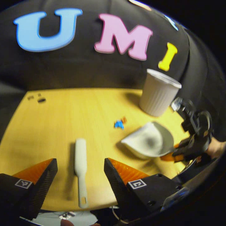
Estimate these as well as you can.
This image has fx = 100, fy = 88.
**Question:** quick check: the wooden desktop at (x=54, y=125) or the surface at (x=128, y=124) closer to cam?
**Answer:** wooden desktop at (x=54, y=125)

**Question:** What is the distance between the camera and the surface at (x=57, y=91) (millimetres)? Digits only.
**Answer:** 524

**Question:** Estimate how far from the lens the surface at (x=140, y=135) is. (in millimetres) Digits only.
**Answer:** 408

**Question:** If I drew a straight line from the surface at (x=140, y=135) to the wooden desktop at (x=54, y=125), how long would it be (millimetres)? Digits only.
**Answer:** 367

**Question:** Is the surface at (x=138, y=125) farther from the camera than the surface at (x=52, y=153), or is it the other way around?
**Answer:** surface at (x=138, y=125)

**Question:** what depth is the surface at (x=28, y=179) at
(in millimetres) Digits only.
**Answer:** 52

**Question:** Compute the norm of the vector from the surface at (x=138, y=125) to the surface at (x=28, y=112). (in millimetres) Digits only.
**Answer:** 542

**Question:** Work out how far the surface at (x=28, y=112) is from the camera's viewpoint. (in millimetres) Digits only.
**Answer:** 353

